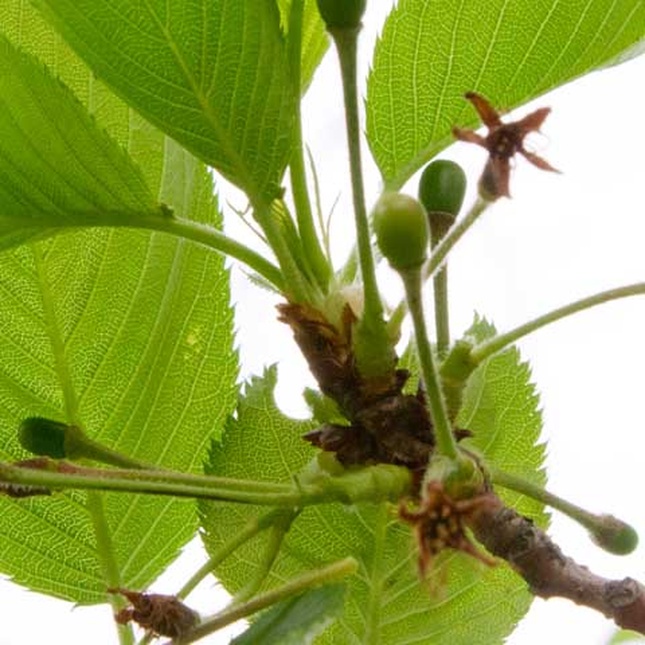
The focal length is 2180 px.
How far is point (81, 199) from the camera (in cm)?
28.0
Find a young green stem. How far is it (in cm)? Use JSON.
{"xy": [355, 168], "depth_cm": 25.8}
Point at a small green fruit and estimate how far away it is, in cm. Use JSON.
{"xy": [401, 230], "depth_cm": 24.3}
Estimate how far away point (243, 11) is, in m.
0.269
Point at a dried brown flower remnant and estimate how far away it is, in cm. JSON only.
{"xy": [501, 144], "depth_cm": 25.4}
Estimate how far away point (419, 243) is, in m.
0.243
